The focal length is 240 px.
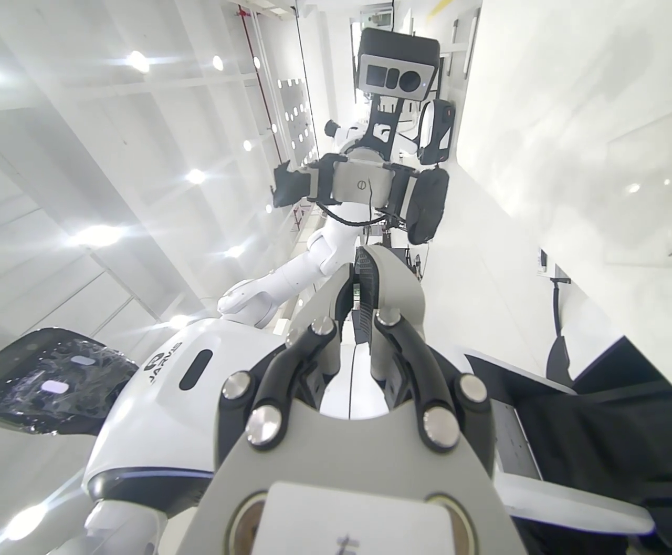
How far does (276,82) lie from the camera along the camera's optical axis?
244.67 inches

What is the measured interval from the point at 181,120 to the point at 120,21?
1391 millimetres

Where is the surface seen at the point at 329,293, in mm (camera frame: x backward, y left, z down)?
(-106, 12, 15)

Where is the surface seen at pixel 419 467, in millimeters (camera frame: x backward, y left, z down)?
(-52, -14, 46)

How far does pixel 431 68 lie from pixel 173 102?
236.91 inches

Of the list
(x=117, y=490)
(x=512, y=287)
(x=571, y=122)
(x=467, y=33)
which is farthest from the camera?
(x=467, y=33)

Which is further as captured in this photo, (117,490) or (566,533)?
(566,533)

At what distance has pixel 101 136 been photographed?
11.395ft

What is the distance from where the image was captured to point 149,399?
35.1 cm

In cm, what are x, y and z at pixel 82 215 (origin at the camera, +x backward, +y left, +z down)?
(-346.2, 405.4, -65.4)

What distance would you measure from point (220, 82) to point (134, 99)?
6.345ft

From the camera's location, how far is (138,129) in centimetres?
387.7

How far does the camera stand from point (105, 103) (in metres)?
3.494

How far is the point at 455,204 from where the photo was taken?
265.1 centimetres

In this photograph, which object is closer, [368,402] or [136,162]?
[368,402]

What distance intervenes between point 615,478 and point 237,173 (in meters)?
6.675

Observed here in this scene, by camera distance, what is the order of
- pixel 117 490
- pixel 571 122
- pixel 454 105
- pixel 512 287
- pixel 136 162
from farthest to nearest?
1. pixel 136 162
2. pixel 454 105
3. pixel 512 287
4. pixel 117 490
5. pixel 571 122

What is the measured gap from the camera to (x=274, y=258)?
6.741 meters

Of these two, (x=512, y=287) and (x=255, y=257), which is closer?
(x=512, y=287)

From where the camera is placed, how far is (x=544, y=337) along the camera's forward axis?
4.111 feet

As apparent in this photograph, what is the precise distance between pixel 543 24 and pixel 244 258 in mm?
6507

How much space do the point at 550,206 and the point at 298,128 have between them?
25.136 feet

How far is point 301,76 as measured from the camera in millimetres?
6049
